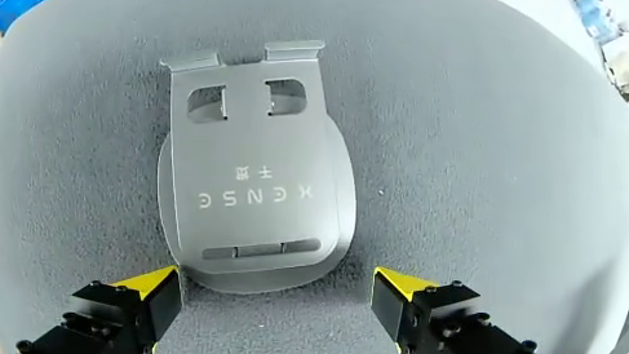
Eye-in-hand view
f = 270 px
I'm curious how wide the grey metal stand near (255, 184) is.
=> Roughly 8.3 centimetres.
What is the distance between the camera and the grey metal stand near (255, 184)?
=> Roughly 9.5 centimetres.
